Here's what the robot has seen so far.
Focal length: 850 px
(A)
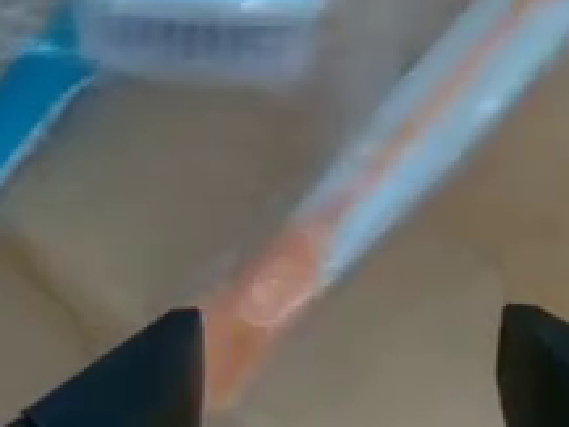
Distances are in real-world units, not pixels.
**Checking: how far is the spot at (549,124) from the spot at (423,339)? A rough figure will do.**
About 4 cm apart.

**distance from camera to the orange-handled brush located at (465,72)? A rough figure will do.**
It's roughly 12 cm from the lens.

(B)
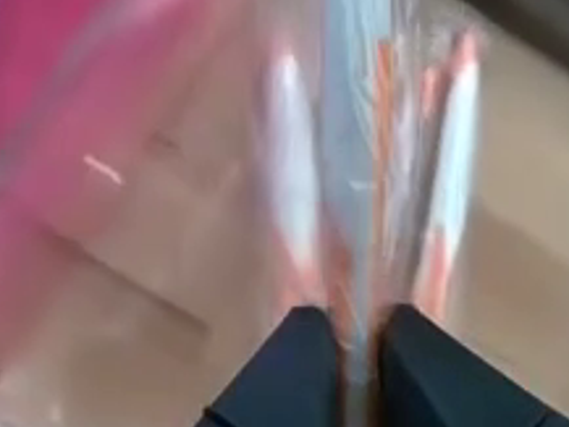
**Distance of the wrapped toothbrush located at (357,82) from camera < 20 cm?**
Yes.

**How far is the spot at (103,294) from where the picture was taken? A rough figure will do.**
It's about 25 cm away.

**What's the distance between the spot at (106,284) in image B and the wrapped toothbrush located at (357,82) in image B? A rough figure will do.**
Looks like 14 cm.

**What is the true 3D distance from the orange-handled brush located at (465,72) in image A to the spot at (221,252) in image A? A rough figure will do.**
Around 4 cm.

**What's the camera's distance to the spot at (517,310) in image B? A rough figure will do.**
Close to 25 cm.

